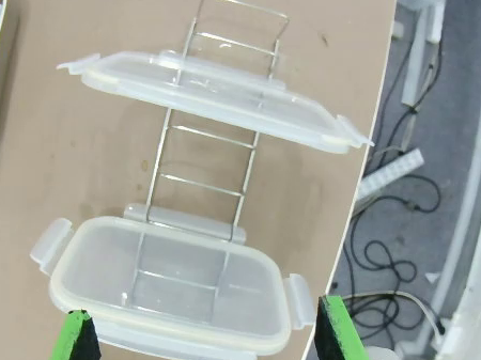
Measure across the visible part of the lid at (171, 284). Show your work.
True span ≈ 18.4 cm
Opposite edges: (60, 259), (287, 311)
Span in the image = √((287 − 60)² + (311 − 259)²) = 233 px
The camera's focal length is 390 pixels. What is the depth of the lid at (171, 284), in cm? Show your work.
Distance from the camera = focal length × true span / span in the image = 390 × 18.4 / 233 = 30.8 cm
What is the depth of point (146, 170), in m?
0.385
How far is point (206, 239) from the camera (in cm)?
38.9
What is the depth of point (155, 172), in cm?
38.2
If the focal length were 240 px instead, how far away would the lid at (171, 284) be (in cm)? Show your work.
Distance from the camera = focal length × true span / span in the image = 240 × 18.4 / 233 = 19.0 cm
